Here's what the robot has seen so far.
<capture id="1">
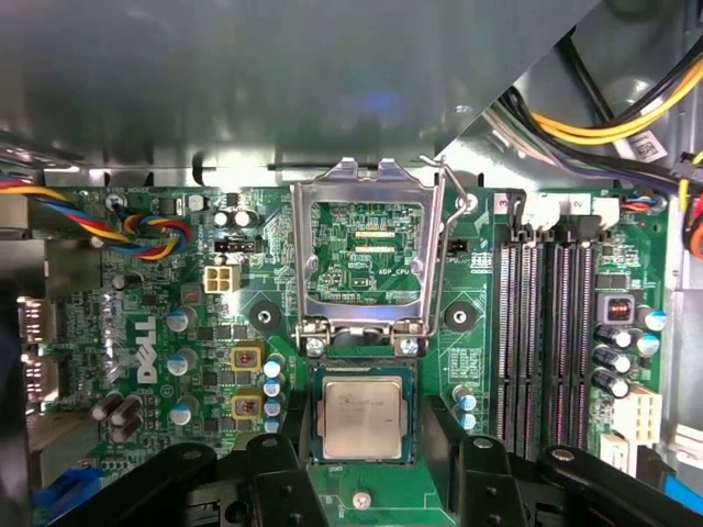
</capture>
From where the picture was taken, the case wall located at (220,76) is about 7.8 cm away.
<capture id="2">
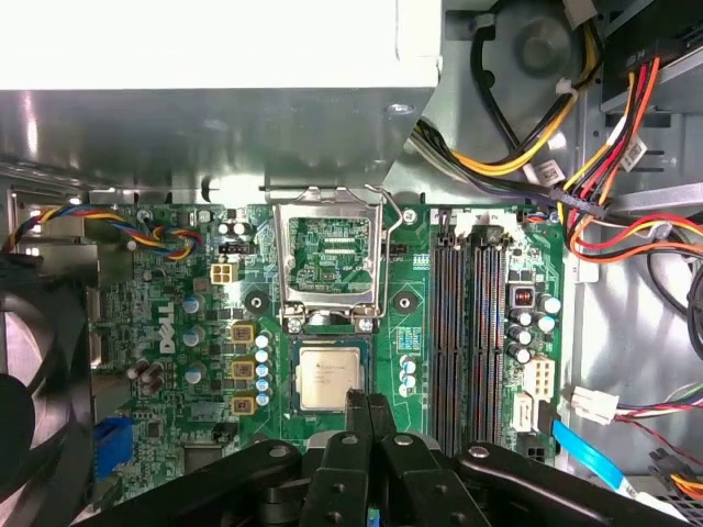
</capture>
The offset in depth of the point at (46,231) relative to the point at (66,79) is 11.8 cm.
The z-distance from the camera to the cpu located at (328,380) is 21.9 cm.
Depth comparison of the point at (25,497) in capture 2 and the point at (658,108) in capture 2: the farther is the point at (658,108) in capture 2.
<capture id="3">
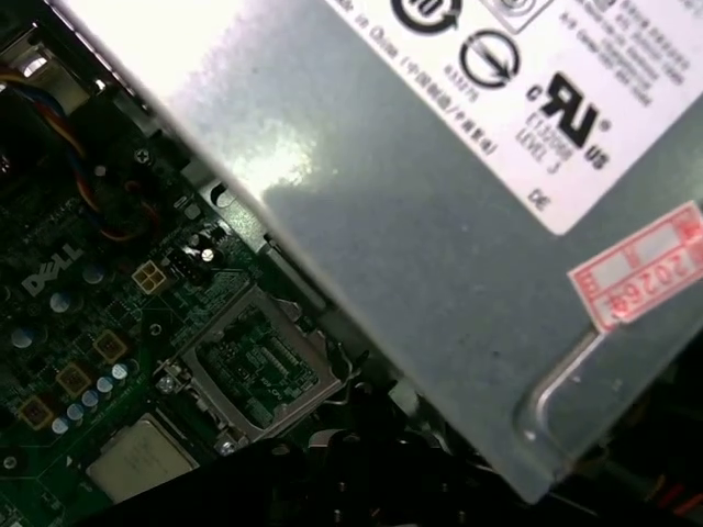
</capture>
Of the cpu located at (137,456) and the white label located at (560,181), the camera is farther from the cpu.
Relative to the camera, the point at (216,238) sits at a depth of 17.9 cm.
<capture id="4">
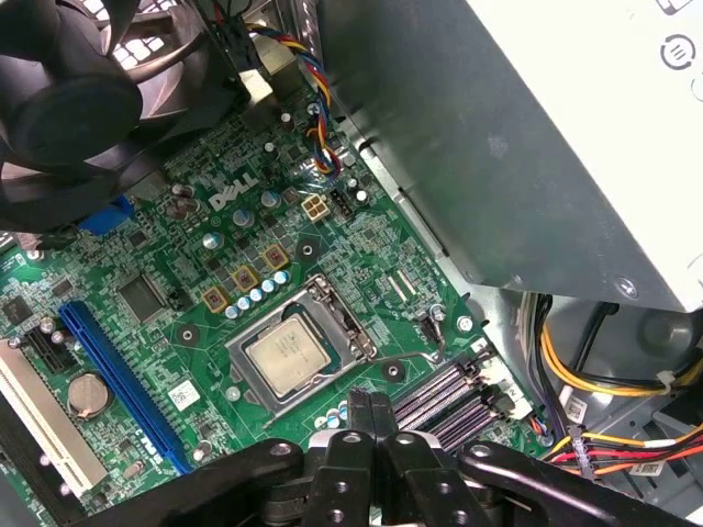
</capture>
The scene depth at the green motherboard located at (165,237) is 22.3 cm.
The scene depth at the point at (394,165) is 21.3 cm.
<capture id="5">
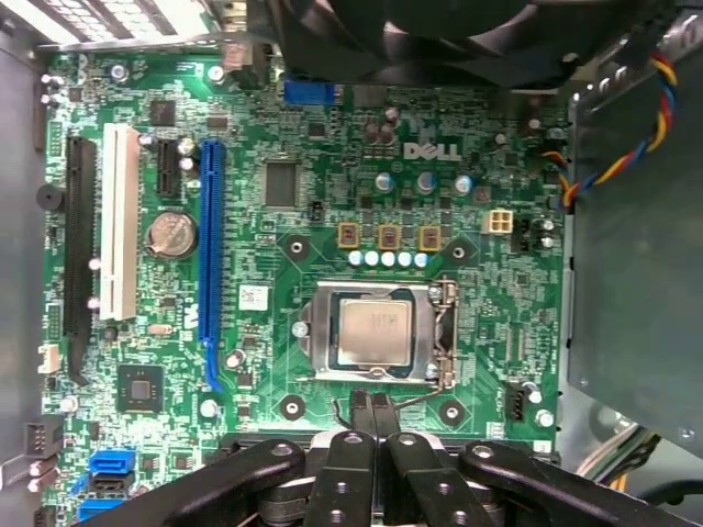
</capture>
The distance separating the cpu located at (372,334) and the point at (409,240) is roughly 4.6 cm.
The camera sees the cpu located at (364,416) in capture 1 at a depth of 16.6 cm.
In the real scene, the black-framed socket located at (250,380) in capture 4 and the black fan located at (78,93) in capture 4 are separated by 14.9 cm, point to point.
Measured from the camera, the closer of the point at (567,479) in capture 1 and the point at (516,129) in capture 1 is the point at (567,479) in capture 1.
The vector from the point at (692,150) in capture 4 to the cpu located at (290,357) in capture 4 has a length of 17.8 cm.
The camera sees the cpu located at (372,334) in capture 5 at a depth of 19.9 cm.
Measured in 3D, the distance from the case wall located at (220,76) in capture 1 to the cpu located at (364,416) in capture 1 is 12.9 cm.
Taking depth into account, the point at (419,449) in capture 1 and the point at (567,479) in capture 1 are 8.1 cm apart.
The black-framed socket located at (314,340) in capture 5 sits 20.3 cm from the camera.
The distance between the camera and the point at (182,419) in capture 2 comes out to 22.7 cm.
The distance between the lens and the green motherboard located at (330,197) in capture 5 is 20.4 cm.
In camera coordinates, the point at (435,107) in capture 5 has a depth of 20.3 cm.
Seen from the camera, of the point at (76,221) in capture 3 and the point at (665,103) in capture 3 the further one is the point at (76,221) in capture 3.
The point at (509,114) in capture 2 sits 22.6 cm from the camera.
